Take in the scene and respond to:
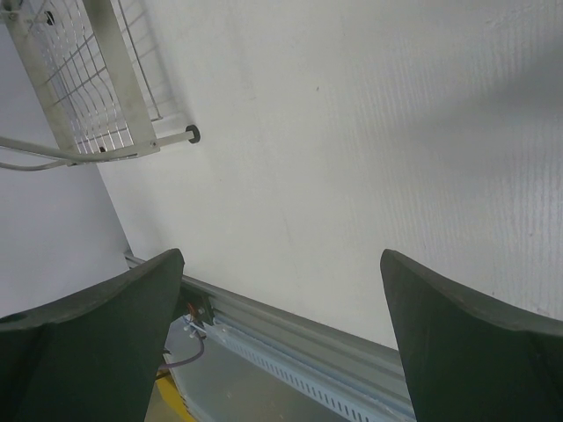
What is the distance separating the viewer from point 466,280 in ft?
0.85

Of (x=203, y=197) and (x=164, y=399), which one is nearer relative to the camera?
(x=203, y=197)

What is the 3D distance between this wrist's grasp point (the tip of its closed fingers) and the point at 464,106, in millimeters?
161

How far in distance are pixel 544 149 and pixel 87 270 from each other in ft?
3.06

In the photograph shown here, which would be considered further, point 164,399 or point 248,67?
point 164,399

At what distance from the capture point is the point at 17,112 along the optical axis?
2.399ft

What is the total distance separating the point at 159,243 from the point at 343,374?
1.478 ft

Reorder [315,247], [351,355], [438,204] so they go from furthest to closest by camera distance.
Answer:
1. [351,355]
2. [315,247]
3. [438,204]

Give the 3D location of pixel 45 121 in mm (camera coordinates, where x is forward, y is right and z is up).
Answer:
(765, -535, 212)

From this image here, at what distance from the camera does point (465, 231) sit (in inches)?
9.70

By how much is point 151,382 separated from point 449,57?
0.773ft

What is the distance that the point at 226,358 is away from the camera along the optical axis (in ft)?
2.21

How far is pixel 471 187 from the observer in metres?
0.23

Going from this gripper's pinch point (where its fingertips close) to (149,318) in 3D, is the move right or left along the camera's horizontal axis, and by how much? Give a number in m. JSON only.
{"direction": "left", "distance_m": 0.043}

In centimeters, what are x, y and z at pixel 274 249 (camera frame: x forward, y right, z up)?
(42.1, -1.0, -4.1)

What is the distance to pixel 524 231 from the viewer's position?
21.9cm

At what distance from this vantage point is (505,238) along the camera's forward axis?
22.9 cm

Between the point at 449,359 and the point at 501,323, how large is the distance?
0.076ft

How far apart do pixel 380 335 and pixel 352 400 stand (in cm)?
13.1

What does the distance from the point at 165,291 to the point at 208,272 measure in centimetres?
46.9

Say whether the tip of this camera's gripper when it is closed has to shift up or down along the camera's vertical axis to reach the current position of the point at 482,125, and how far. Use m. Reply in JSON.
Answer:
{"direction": "up", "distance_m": 0.074}

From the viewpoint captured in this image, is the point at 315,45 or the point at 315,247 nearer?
the point at 315,45

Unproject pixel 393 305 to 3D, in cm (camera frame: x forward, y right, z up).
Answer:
(13.3, 4.3, -3.5)

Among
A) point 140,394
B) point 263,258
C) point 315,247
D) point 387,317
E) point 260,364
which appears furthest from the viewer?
point 260,364

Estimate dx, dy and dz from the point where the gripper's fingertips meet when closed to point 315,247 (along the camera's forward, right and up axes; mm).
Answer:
(217, 36, -16)

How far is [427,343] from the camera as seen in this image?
0.10 m

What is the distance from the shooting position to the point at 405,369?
0.12 metres
